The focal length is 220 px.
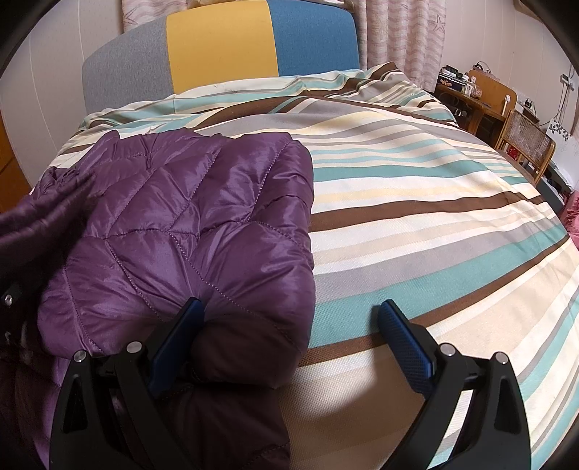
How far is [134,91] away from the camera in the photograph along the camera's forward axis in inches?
20.84

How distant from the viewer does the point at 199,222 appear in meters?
0.124

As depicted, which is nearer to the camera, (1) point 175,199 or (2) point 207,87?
(1) point 175,199

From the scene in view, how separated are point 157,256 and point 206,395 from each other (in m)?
0.076

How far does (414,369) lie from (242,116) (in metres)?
0.322

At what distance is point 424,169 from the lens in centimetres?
19.6

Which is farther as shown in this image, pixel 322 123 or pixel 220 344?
pixel 322 123

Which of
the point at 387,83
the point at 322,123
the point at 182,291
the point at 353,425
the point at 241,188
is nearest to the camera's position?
the point at 353,425

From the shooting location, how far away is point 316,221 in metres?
0.148

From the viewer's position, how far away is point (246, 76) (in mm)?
644

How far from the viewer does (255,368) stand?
0.076 meters

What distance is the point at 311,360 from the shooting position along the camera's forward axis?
0.091 metres

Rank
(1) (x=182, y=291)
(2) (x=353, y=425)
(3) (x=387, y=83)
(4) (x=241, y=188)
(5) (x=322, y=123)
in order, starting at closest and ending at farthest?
(2) (x=353, y=425), (1) (x=182, y=291), (4) (x=241, y=188), (5) (x=322, y=123), (3) (x=387, y=83)

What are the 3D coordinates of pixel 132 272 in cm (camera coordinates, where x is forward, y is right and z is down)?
(10.2, -8.9, 2.0)

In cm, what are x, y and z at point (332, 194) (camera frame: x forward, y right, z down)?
(16.6, 3.3, -3.1)

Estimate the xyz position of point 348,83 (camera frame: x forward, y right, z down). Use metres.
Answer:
(0.657, 0.212, -0.554)

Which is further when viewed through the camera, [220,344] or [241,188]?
[241,188]

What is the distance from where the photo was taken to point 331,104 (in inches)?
9.69

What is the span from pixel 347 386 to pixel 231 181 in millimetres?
128

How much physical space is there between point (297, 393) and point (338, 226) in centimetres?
10.4

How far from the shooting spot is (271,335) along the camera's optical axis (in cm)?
8.3

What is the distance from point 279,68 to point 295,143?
74.7 cm

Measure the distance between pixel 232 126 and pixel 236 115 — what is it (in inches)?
1.60
